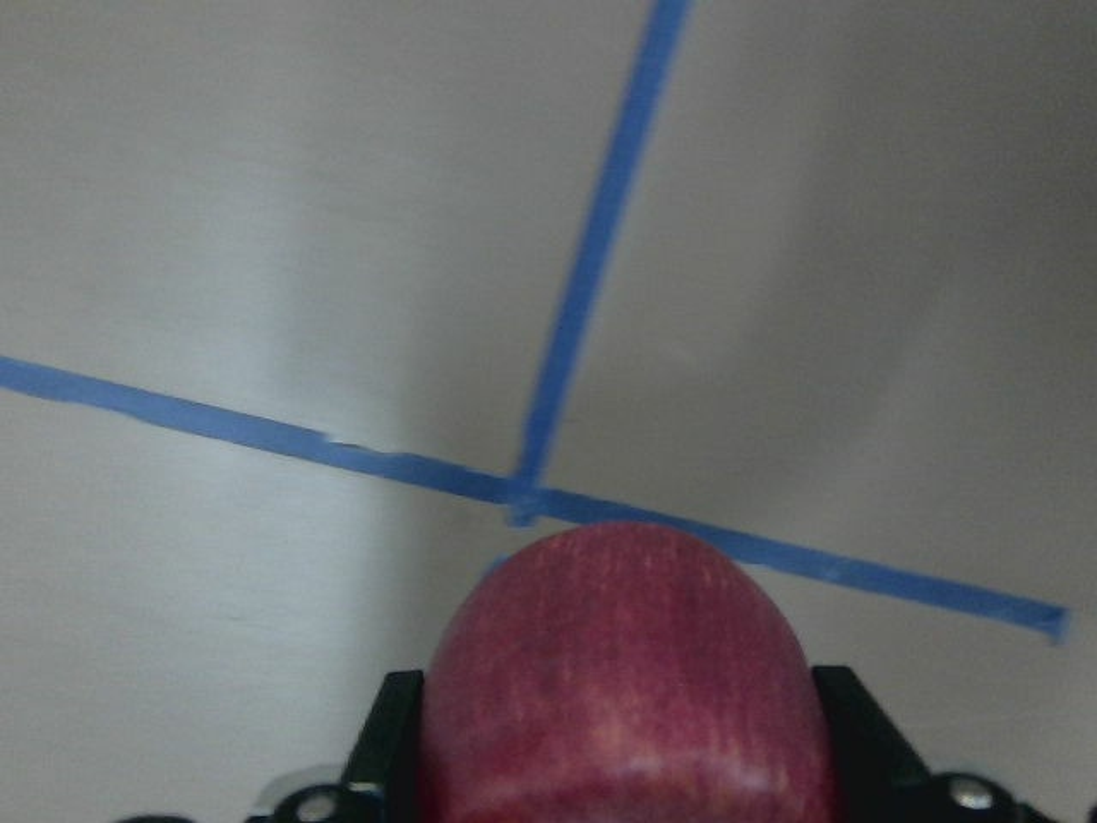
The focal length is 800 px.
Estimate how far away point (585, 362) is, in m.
0.257
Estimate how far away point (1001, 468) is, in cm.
27.1
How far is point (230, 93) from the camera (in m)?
0.230
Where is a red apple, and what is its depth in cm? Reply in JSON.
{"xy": [619, 678], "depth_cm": 12.5}
